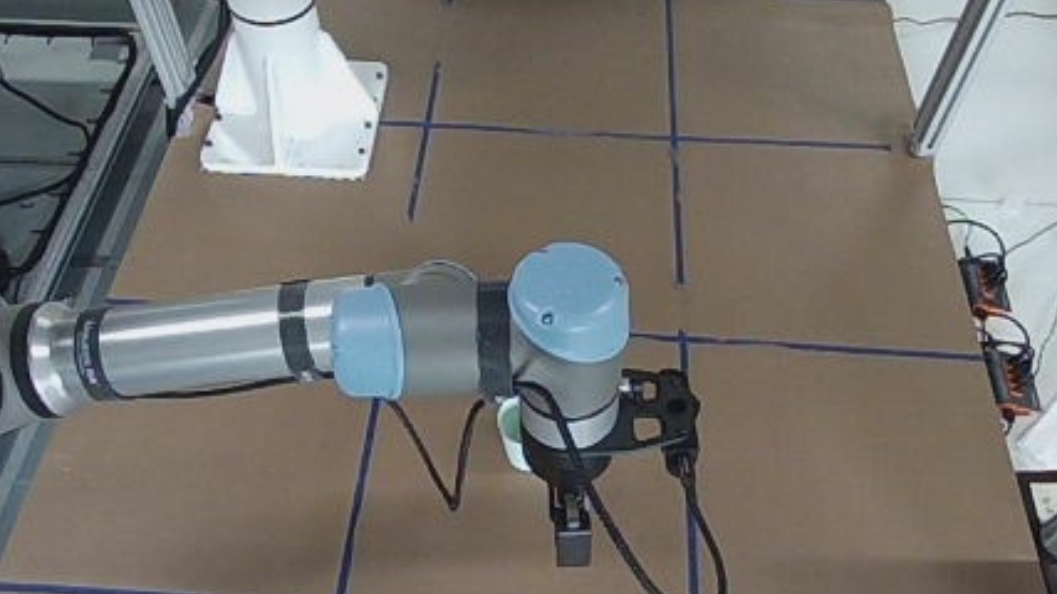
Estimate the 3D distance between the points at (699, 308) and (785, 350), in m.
0.129
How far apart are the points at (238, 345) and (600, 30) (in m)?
1.136
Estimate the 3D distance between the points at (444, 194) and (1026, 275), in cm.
92.0
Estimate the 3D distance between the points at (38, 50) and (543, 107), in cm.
200.4
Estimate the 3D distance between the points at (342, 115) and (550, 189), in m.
0.359
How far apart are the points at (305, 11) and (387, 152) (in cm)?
24.5
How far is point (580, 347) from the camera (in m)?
0.569
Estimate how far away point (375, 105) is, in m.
1.480
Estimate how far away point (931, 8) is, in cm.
183.6
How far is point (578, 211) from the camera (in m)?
1.372
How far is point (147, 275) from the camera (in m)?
1.298
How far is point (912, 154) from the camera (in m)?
1.421
